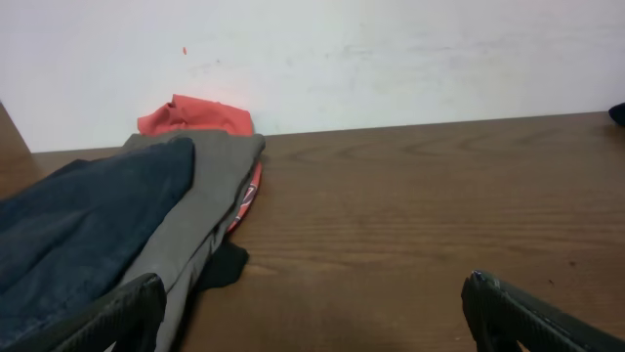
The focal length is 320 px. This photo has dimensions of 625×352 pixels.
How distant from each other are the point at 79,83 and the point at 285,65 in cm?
37.3

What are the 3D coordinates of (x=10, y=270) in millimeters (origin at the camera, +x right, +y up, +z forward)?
(-273, -84, 281)

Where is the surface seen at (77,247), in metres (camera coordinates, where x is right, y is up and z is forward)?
(-0.228, -0.068, 0.300)

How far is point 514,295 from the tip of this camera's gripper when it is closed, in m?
0.05

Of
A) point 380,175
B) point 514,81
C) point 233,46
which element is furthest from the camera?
point 514,81

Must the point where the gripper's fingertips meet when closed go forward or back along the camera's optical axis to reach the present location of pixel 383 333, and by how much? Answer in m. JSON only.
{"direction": "forward", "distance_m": 0.165}

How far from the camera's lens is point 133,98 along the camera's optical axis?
57.9 cm

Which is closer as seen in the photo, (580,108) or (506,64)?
(506,64)

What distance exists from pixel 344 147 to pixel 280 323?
1.138 feet

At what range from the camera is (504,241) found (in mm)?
340

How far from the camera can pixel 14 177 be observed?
1.786 ft

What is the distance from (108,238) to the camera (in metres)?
0.31

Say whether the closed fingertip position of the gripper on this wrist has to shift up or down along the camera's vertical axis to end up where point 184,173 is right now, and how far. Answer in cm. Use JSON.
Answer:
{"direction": "up", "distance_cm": 3.8}

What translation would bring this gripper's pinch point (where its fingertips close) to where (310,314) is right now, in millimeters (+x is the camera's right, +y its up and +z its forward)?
(-4, -88, 185)

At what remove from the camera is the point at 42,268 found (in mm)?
278

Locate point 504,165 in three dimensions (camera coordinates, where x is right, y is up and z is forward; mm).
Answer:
(283, 16, 472)

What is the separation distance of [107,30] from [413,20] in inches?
20.17

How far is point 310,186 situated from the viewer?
0.46m

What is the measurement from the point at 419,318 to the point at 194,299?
206 mm

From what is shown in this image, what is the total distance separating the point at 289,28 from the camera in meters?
0.53

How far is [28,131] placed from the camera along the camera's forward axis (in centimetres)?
60.3

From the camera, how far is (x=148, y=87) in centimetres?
57.0

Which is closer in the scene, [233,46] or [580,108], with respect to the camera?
[233,46]

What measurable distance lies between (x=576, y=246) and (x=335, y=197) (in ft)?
0.89

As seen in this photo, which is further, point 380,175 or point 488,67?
point 488,67

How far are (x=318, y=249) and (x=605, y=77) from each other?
653mm

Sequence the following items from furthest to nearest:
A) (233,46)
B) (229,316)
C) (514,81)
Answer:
(514,81) > (233,46) > (229,316)
